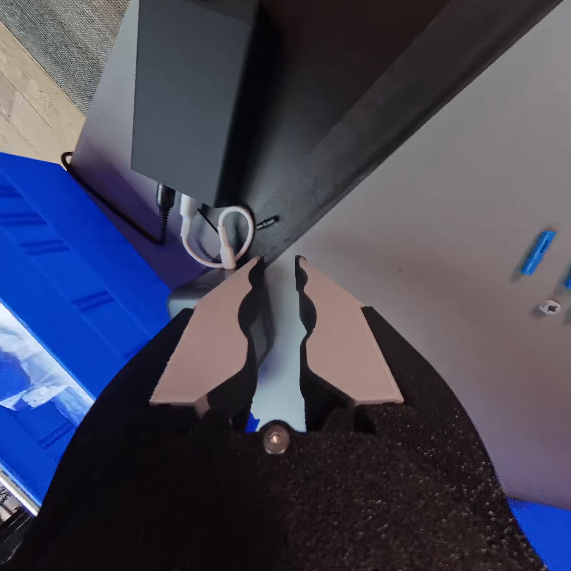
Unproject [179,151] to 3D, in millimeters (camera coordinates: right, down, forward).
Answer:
(-66, -83, 148)

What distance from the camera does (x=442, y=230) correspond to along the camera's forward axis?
0.14m

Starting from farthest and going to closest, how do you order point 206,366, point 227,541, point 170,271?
point 170,271 → point 206,366 → point 227,541

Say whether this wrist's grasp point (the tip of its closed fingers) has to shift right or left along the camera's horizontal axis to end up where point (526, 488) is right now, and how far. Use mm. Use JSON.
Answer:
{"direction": "right", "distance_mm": 181}

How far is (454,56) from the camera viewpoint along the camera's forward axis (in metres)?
0.12

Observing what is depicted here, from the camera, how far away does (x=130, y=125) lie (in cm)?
18.0

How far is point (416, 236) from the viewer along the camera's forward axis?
148mm

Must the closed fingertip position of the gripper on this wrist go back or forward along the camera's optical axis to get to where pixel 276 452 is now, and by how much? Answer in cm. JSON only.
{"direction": "back", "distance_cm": 10.3}

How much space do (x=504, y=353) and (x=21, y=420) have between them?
1.394 ft

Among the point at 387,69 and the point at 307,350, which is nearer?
the point at 307,350

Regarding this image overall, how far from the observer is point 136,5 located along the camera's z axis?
5.90 inches

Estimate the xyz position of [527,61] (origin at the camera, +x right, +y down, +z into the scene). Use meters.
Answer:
(0.111, -0.103, 0.110)

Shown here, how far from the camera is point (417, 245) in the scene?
14.9 cm

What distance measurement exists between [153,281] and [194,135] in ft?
0.41

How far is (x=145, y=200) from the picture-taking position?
19.9cm

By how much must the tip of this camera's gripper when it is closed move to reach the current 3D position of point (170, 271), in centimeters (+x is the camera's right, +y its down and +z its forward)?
(-10.3, 0.2, 6.2)

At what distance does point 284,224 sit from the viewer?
0.17 metres

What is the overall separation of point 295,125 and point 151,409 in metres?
0.16

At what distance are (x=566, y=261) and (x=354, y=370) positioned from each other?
0.486ft

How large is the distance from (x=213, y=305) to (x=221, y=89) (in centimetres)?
11.7

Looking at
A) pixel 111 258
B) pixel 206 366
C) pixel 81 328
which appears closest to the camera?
pixel 206 366

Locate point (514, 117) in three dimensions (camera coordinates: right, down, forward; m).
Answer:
(0.112, -0.082, 0.117)

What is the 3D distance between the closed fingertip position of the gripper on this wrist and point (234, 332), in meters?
0.08

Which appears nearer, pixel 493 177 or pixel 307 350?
pixel 307 350

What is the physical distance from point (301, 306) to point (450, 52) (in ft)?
0.47

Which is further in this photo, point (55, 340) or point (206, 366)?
point (55, 340)

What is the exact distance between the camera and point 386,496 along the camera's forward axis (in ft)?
0.14
